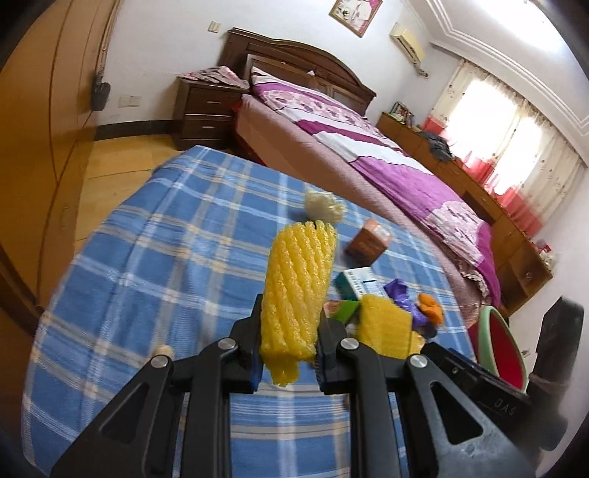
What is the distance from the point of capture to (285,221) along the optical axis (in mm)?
314

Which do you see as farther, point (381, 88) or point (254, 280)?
point (381, 88)

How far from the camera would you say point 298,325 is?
0.082 m

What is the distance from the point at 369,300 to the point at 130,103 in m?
1.901

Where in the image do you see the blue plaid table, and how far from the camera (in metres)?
(166, 257), 0.195 metres

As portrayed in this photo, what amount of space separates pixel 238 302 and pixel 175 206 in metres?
0.141

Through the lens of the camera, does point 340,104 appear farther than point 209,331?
Yes

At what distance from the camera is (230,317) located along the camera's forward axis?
18.5 cm

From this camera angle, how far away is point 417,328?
26.7 cm

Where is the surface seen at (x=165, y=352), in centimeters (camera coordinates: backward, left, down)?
(-13.2, 9.2, 7.9)

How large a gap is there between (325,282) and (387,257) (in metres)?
0.296

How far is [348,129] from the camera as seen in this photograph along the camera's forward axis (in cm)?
153.9

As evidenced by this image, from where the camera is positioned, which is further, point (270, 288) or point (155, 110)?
point (155, 110)

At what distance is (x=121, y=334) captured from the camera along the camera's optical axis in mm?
129

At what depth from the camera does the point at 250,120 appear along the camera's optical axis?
133.1 cm

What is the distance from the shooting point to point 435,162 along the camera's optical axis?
2.515 metres

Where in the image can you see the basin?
[497,346]

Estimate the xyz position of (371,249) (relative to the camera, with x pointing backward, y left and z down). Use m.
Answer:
(-0.295, -0.108, 0.008)

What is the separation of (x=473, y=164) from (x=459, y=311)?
3288 millimetres

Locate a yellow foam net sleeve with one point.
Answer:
[300,283]
